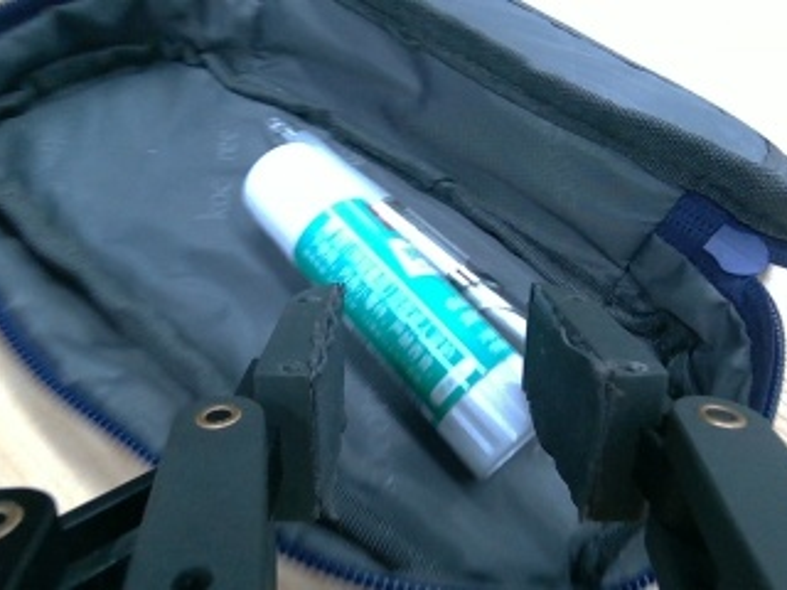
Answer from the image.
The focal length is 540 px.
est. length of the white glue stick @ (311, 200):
9.6 centimeters
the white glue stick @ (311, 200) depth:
13.4 centimeters
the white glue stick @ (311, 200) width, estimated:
2.4 centimeters
